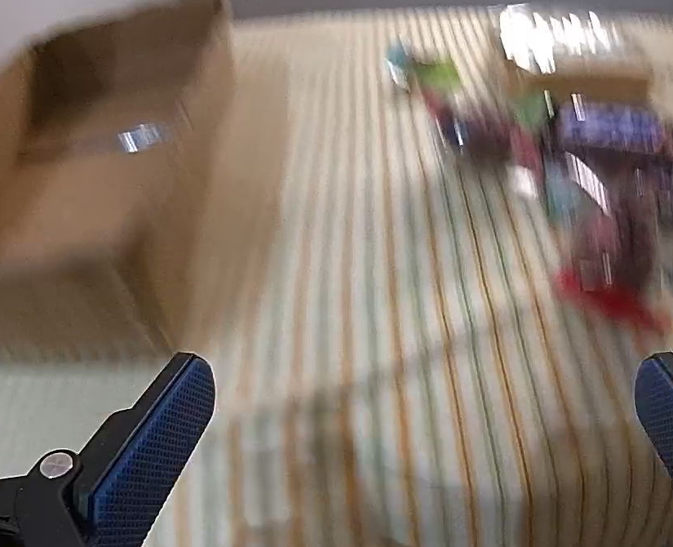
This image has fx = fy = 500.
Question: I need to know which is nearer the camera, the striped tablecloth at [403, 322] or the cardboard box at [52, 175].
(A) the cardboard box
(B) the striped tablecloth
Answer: B

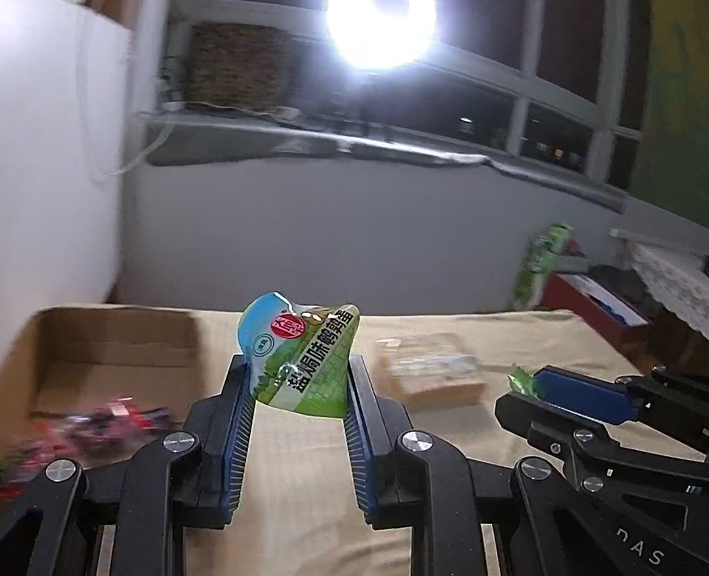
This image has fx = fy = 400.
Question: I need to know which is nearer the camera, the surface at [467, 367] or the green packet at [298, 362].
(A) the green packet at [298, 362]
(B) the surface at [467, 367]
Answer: A

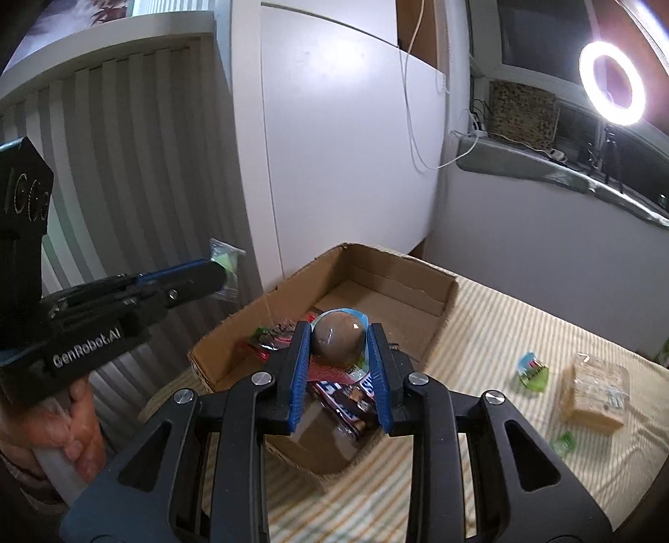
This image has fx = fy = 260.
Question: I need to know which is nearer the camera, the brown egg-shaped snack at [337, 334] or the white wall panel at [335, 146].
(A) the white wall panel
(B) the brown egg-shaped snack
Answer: B

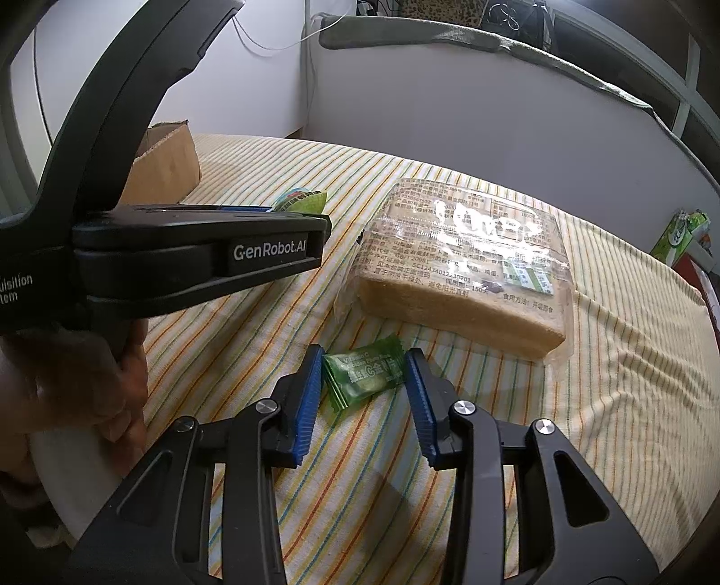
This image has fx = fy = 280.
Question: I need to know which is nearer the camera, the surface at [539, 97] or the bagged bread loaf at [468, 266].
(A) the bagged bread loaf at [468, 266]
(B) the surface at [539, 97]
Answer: A

